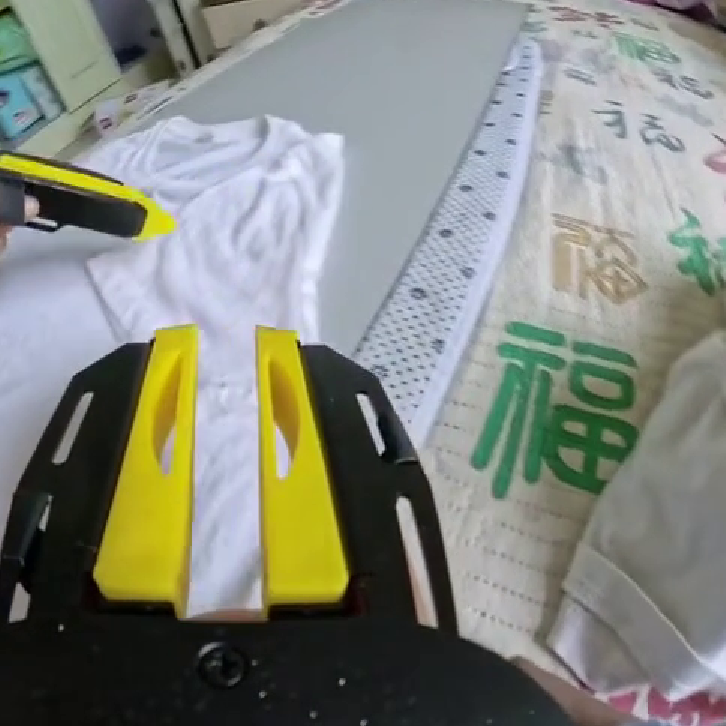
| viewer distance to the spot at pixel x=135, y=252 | 38 centimeters. |
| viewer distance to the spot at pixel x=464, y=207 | 40 centimeters. |
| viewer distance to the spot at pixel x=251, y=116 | 55 centimeters. |
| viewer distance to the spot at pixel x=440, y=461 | 27 centimeters. |
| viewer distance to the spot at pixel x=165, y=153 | 50 centimeters. |
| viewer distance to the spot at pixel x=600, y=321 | 32 centimeters. |
